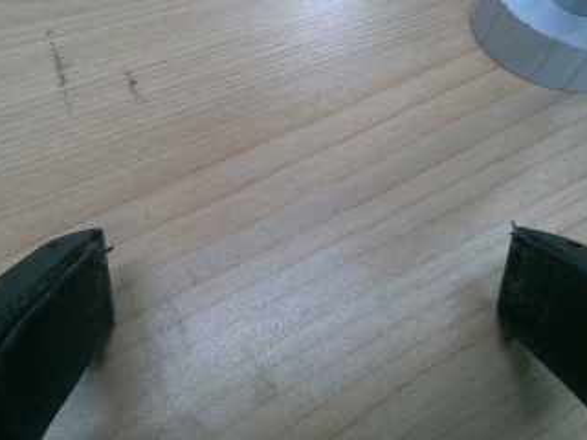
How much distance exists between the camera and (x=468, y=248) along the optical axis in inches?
4.19

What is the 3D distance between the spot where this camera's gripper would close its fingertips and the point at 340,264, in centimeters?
1.6

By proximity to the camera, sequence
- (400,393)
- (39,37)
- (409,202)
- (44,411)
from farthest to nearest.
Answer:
(39,37)
(409,202)
(400,393)
(44,411)

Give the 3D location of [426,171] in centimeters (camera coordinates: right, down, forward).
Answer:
(3.8, -1.4, 11.7)

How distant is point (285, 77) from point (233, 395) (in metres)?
0.096

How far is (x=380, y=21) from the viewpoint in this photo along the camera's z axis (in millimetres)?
145

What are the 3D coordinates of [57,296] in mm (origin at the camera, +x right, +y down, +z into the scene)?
(-40, 13, 64)

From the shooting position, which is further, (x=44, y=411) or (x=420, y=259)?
(x=420, y=259)

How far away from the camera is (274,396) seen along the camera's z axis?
8.7 cm

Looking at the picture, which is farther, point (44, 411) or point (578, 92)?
point (578, 92)

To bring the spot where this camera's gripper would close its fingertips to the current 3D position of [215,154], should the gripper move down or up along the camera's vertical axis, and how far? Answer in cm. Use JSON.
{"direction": "up", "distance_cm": 2.7}

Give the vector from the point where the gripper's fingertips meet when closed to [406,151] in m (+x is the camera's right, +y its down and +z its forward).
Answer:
(0.032, -0.028, 0.006)

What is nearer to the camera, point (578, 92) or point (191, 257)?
point (191, 257)

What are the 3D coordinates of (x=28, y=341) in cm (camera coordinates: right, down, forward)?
(-4.0, 1.9, 5.7)

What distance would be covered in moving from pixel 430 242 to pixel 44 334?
8.9 cm

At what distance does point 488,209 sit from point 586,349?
0.049 metres

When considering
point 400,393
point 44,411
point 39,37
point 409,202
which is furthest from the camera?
point 39,37

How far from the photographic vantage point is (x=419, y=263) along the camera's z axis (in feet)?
0.341

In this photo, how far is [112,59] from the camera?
0.130 meters

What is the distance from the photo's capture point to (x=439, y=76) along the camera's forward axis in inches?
5.28

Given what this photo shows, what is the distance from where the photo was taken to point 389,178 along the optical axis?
115 mm

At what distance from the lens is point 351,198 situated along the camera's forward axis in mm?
111

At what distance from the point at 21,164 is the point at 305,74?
92mm

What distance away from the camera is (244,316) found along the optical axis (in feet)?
0.311

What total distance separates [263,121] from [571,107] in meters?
0.096

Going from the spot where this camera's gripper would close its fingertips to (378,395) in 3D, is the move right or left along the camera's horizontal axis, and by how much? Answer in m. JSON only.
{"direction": "right", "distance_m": 0.018}

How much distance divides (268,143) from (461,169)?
5.6cm
